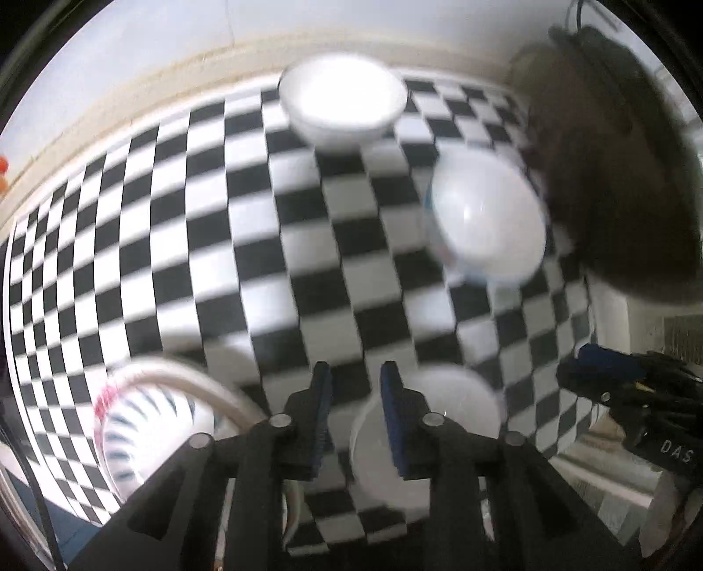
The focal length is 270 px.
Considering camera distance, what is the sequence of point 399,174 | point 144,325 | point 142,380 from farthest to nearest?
point 399,174 → point 144,325 → point 142,380

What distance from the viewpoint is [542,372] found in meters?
0.25

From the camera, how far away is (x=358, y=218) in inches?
9.35

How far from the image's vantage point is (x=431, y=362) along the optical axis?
9.12 inches

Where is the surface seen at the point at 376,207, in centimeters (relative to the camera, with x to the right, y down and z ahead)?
(2.2, -8.3, 24.1)

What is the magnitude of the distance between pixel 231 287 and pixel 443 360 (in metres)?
0.20

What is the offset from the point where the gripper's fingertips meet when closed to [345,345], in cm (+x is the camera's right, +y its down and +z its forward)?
(-0.6, 0.6, 9.3)

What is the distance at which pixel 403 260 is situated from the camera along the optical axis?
239mm

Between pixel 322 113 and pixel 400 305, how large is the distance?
0.18 metres

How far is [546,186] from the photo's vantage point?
9.58 inches

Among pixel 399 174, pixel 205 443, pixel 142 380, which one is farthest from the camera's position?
pixel 399 174

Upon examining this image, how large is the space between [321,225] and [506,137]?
0.29 metres

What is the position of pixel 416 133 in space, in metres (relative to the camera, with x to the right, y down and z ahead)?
(0.072, -0.186, 0.259)

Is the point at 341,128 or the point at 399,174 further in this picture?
the point at 399,174

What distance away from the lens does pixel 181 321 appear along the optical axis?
0.21 meters

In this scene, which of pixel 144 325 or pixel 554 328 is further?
pixel 554 328

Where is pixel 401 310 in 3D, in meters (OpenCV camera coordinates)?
(0.043, 0.011, 0.233)

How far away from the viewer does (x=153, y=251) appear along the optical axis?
8.21 inches

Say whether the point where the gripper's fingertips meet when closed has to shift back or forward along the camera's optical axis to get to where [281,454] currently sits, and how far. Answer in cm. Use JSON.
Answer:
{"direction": "back", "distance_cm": 6.6}

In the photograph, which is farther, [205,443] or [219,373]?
[219,373]

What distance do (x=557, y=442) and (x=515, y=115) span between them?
0.48 m

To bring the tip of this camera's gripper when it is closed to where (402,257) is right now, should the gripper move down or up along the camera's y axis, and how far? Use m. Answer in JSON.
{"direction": "up", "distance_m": 0.071}

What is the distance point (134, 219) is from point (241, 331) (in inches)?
7.00

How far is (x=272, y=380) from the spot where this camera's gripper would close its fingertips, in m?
0.11

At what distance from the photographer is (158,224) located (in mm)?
212

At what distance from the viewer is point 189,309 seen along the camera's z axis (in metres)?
0.21

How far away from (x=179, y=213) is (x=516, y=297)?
1.169 ft
